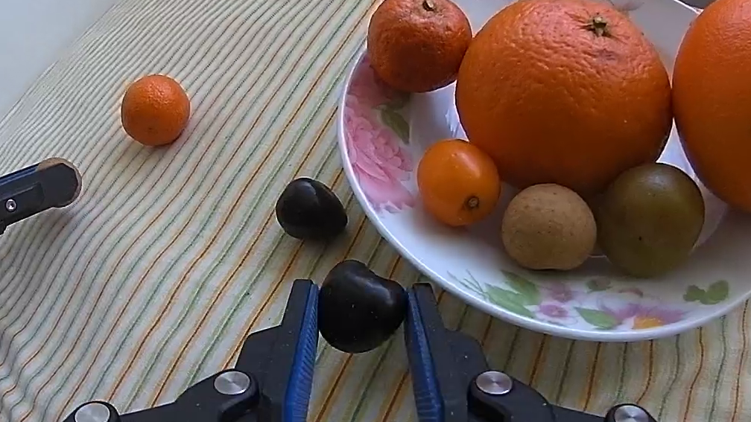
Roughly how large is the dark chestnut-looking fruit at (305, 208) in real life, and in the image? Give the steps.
Actual size ≈ 2.5 cm
Edges: (279, 195), (344, 228)
Apparent size = √((344 − 279)² + (228 − 195)²) = 73 px
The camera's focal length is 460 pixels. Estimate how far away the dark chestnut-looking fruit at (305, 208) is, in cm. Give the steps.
Distance from the camera = focal length × actual size / apparent size = 460 × 2.5 / 73 = 15.8 cm
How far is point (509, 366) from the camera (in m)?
0.122
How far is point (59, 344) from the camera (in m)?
0.158
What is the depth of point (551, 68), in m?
0.114
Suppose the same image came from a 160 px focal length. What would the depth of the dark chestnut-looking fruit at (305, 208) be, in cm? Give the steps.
Distance from the camera = focal length × actual size / apparent size = 160 × 2.5 / 73 = 5.5 cm
